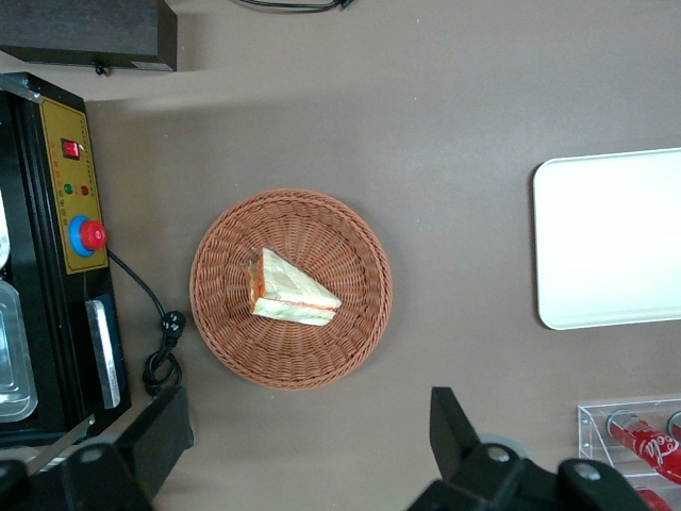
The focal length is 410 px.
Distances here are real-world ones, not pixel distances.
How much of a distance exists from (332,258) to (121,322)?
0.351m

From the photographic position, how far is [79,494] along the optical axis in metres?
0.088

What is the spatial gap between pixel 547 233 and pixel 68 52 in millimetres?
735

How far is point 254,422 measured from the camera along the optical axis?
26.40 inches

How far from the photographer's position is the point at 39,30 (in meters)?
0.545

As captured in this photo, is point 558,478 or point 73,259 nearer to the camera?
point 558,478

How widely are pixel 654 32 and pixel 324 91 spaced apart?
0.497 meters

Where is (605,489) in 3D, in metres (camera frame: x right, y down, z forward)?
(0.057, 0.050, 0.090)

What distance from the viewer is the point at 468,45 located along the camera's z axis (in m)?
0.613

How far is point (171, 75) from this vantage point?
616 millimetres

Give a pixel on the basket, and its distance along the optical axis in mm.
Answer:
[219,325], 622 mm

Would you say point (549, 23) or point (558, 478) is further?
point (549, 23)

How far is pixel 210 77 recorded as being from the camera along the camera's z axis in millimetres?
616

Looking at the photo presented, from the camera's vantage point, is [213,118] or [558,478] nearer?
[558,478]

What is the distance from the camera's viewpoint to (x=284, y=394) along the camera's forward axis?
2.185 ft

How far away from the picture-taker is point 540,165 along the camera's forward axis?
62.8 centimetres

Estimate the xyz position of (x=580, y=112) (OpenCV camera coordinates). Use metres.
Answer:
(0.360, -0.226, 0.622)

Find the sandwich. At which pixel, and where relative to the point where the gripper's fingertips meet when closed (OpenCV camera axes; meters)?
[289, 291], offset (-0.059, -0.013, 0.385)

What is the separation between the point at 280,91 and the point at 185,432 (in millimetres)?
568
